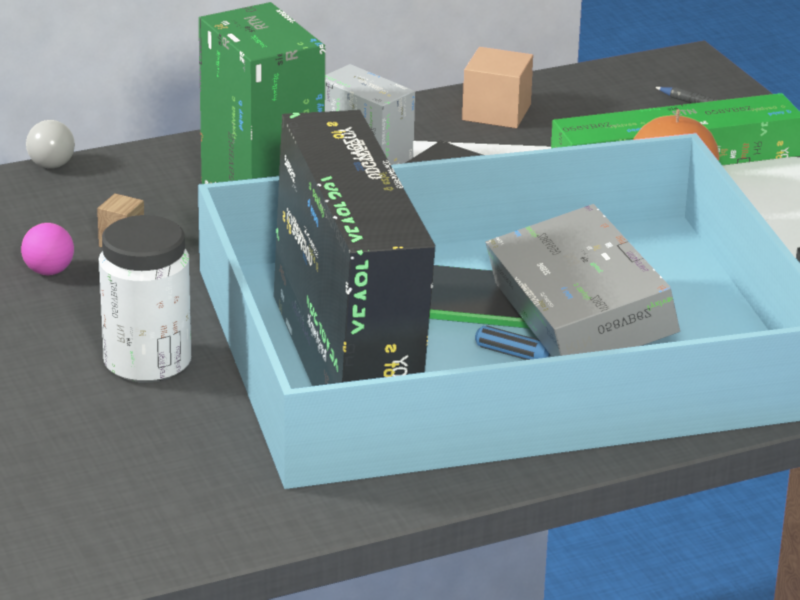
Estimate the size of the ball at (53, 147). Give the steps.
Real span ≈ 3.9 cm
Edge pixels: (33, 127), (67, 161)
Span in pixels = √((67 − 33)² + (161 − 127)²) = 48 px
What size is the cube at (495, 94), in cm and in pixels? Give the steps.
Real span ≈ 6.6 cm
Edge pixels: (492, 124), (502, 50)
Span in pixels = √((502 − 492)² + (124 − 50)²) = 75 px
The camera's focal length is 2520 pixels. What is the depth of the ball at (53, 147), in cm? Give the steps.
Distance from the camera = focal length × real span / span in pixels = 2520 × 3.9 / 48 = 204.8 cm
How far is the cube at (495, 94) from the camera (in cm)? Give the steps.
Distance from the camera = focal length × real span / span in pixels = 2520 × 6.6 / 75 = 221.8 cm
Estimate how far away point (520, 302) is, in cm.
183.5
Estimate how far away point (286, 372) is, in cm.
180.8
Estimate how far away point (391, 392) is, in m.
1.671
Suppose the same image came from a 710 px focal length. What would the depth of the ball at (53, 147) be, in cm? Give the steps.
Distance from the camera = focal length × real span / span in pixels = 710 × 3.9 / 48 = 57.7 cm
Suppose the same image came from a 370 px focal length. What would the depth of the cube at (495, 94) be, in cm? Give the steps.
Distance from the camera = focal length × real span / span in pixels = 370 × 6.6 / 75 = 32.6 cm
